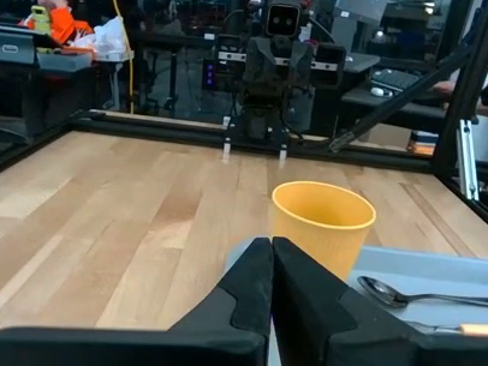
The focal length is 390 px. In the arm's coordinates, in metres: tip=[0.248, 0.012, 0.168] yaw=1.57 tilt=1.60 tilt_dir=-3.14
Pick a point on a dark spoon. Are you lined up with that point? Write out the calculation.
Dark spoon: pixel (380, 289)
Going straight down, the gripper lands: below the image
Offset right in the image ≈ 0.148 m
Offset up in the image ≈ 0.221 m
Image right, in the arm's axes = (cos(yaw), sin(yaw)) = (cos(1.57), sin(1.57)) = (0.001, 1.000)
Image up, in the arm's axes = (-sin(yaw), cos(yaw)) = (-1.000, 0.001)
Move = offset right × image right + offset up × image up = 0.148 × (0.001, 1.000) + 0.221 × (-1.000, 0.001) = (-0.221, 0.148) m
Goal = tip + move = (0.248, 0.012) + (-0.221, 0.148) = (0.027, 0.160) m
Length of the move = √((-0.221)² + 0.148²) = 0.266 m
Lined up (within 0.02 m)? 0.266 ≥ 0.02, so no
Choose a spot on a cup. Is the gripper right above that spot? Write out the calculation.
Cup: pixel (334, 234)
Going straight down, the gripper lands: below the image
Offset right in the image ≈ 0.070 m
Offset up in the image ≈ 0.154 m
Image right, in the arm's axes = (cos(yaw), sin(yaw)) = (cos(1.57), sin(1.57)) = (0.001, 1.000)
Image up, in the arm's axes = (-sin(yaw), cos(yaw)) = (-1.000, 0.001)
Move = offset right × image right + offset up × image up = 0.070 × (0.001, 1.000) + 0.154 × (-1.000, 0.001) = (-0.154, 0.070) m
Goal = tip + move = (0.248, 0.012) + (-0.154, 0.070) = (0.094, 0.082) m
Length of the move = √((-0.154)² + 0.070²) = 0.169 m
Lined up (within 0.02 m)? 0.169 ≥ 0.02, so no
